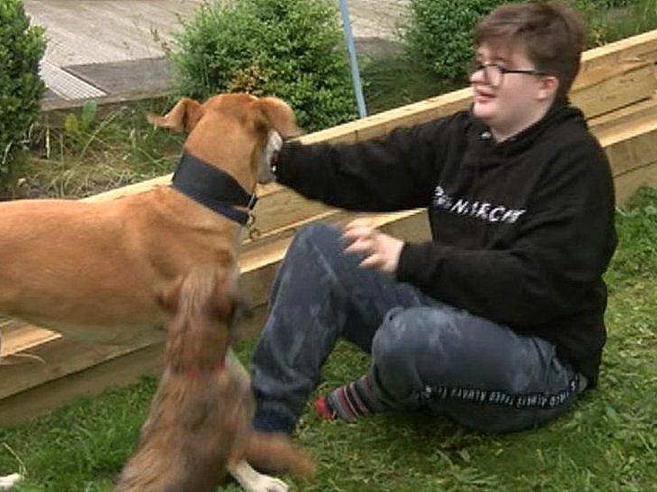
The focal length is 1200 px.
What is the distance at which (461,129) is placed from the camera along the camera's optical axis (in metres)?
3.82

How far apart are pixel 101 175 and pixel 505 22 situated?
192 centimetres

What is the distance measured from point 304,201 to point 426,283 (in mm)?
1407

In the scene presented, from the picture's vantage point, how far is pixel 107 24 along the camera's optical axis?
6060 millimetres

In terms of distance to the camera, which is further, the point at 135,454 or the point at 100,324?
the point at 100,324

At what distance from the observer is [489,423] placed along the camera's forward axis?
12.2 feet

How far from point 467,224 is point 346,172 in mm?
489

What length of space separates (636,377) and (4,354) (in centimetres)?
210

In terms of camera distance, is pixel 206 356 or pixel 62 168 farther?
pixel 62 168

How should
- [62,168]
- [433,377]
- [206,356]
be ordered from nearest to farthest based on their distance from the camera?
1. [206,356]
2. [433,377]
3. [62,168]

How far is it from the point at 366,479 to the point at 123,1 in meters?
3.61

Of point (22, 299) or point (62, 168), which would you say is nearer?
point (22, 299)

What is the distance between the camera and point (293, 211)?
15.4 ft

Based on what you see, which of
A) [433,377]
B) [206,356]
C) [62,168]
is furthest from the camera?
[62,168]

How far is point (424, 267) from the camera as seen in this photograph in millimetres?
3341

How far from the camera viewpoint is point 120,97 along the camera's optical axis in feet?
17.5

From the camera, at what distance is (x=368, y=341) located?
3.81m

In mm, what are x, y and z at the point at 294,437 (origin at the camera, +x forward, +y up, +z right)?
(3890, -623, -109)

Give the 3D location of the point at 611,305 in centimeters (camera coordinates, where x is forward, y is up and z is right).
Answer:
(453, -23, 108)

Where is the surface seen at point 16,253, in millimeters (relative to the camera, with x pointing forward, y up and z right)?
(3406, -20, -882)

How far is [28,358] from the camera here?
159 inches

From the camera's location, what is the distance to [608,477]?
3.48 meters

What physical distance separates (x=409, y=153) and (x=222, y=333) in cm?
127
